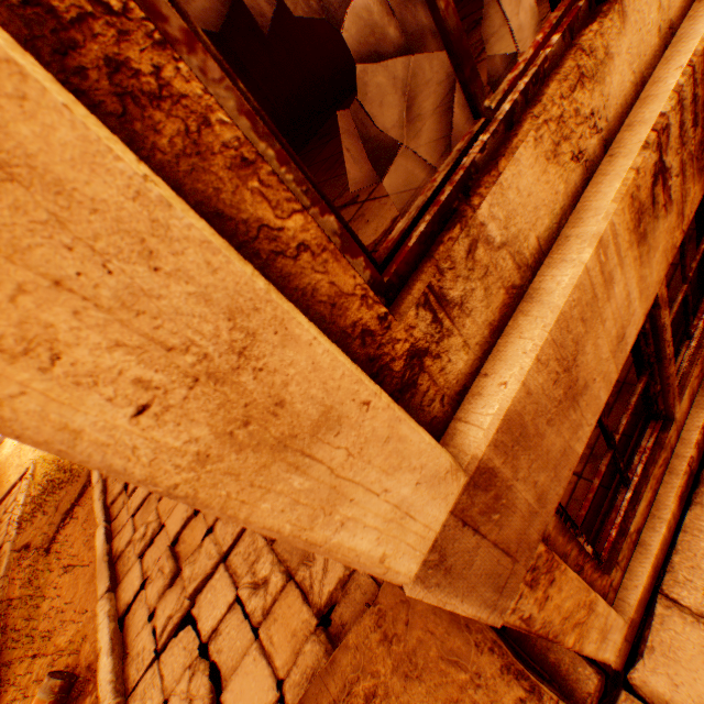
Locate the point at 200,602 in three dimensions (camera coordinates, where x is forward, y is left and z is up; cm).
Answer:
(591, 254, -420)

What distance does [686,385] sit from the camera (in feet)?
9.74

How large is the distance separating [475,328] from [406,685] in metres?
3.78

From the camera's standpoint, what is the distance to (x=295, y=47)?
7.85 meters

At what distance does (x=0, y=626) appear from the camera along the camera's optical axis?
37.0ft

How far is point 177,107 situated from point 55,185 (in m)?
0.24

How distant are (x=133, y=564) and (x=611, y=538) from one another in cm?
918

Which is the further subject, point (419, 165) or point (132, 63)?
point (419, 165)

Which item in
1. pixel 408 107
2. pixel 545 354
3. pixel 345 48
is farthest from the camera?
pixel 345 48

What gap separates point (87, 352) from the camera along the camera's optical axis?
399mm

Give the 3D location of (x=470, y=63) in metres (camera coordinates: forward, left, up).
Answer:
(0.94, -0.31, 0.77)

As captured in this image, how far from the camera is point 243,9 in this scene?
7117mm

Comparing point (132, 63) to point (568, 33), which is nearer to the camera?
point (132, 63)

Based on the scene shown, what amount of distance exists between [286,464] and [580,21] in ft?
5.38

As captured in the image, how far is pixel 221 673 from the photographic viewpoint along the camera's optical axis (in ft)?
16.2

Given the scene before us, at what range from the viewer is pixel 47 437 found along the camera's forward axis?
1.29 feet

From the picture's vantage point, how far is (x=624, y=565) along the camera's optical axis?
9.23ft

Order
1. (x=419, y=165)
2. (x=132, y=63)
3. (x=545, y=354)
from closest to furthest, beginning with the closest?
(x=132, y=63)
(x=545, y=354)
(x=419, y=165)

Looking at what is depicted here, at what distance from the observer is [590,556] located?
86.0 inches

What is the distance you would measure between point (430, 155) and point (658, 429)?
284 centimetres

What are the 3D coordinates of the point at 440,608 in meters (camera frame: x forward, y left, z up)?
(3.38, -0.85, -2.47)

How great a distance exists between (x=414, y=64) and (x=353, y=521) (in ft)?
18.3
